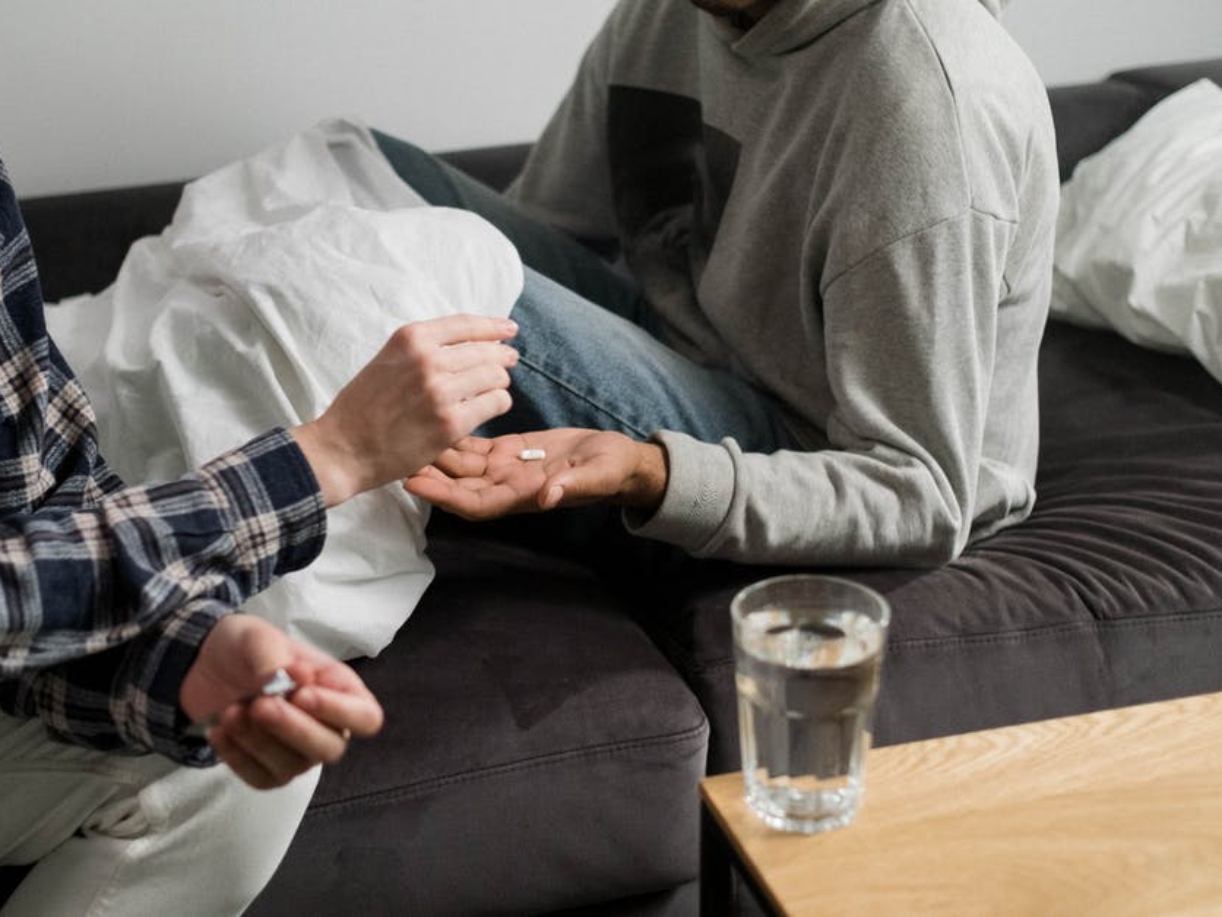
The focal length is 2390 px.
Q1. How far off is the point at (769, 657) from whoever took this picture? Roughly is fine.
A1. 115 cm.

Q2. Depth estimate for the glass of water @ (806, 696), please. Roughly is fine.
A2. 114 cm.

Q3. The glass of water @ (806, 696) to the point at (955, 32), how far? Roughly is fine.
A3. 52 cm.

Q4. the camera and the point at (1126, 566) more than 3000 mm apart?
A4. No.

